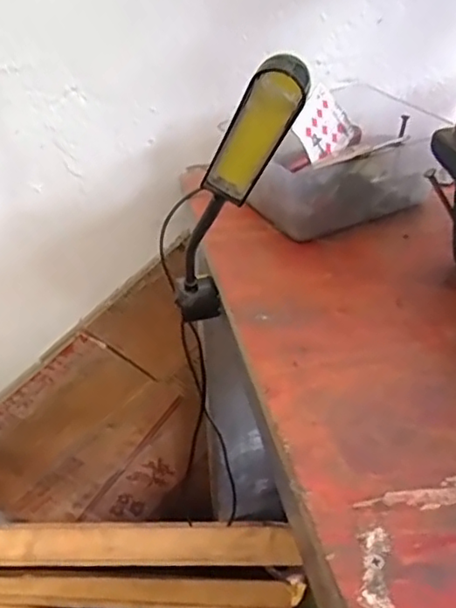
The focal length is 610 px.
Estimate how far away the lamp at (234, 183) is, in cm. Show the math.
Edges: (292, 54), (183, 319)
Physical span ≈ 17.1 cm
Span in the image = √((292 − 183)² + (319 − 54)²) = 287 px
Depth = focal length × physical span / span in the image = 610 × 17.1 / 287 = 36.3 cm
